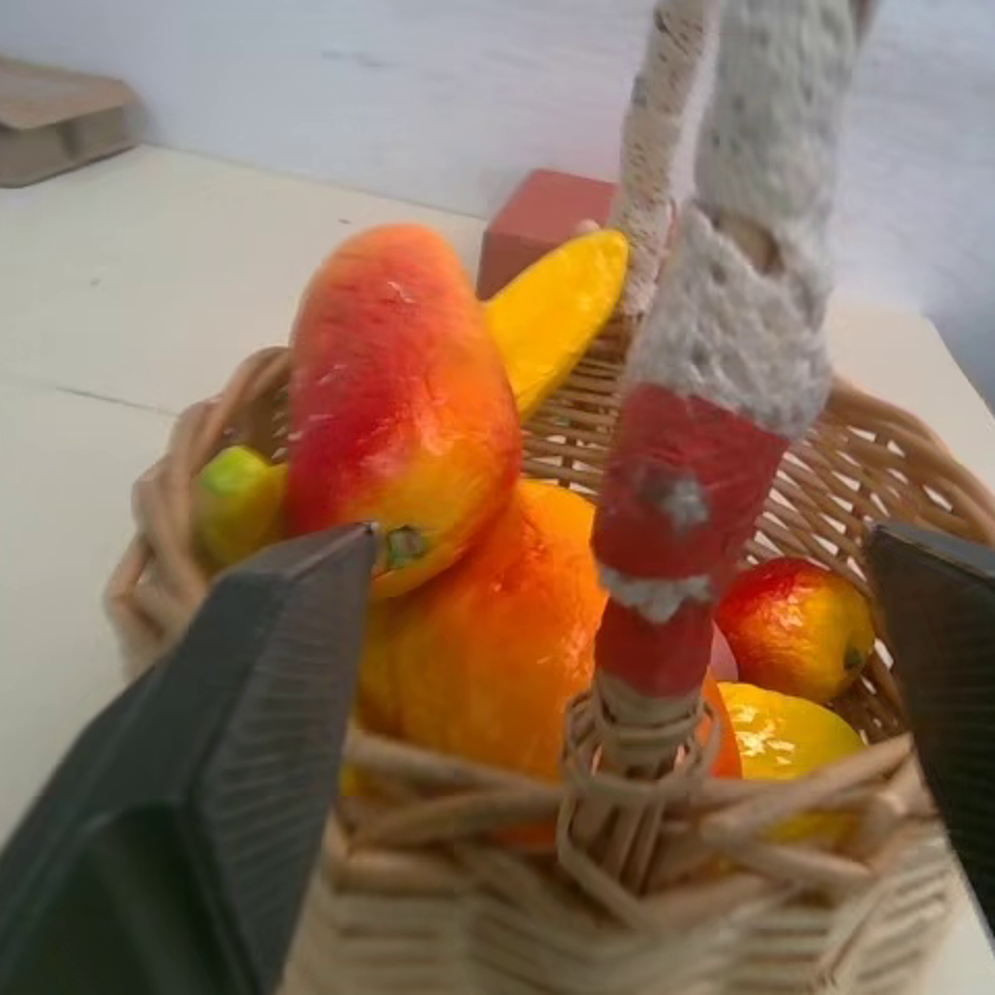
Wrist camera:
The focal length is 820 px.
Q1. From this photo, how wide is the mango-like fruit at (x=405, y=444)?
Options: 2.0 cm | 1.3 cm | 3.0 cm | 4.6 cm
A1. 4.6 cm

Q2. If you measured straight from the basket handle at (x=726, y=378) to the mango-like fruit at (x=405, y=444) with a ruler, what would you get?
Options: 9.3 cm | 35.0 cm | 18.1 cm | 4.8 cm
A2. 9.3 cm

Q3. Can you tell how far the basket handle at (x=726, y=378) is from the camera?
Options: 28.9 cm | 14.1 cm | 6.9 cm | 3.3 cm
A3. 6.9 cm

